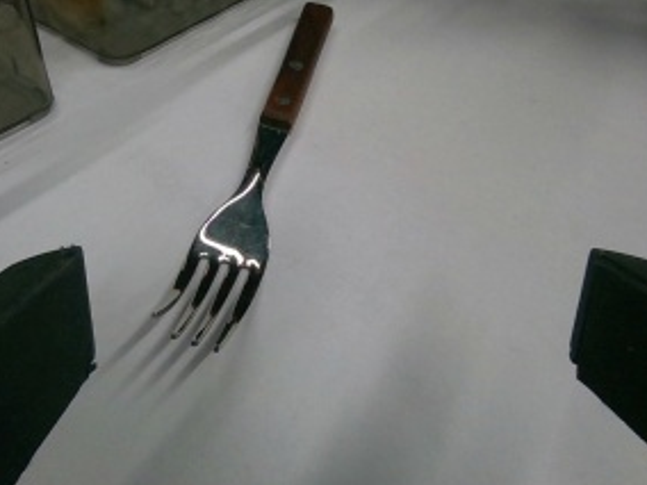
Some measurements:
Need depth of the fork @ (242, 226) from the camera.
165mm

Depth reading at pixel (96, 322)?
133mm

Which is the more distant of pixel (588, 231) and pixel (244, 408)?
pixel (588, 231)

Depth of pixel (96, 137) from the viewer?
179mm

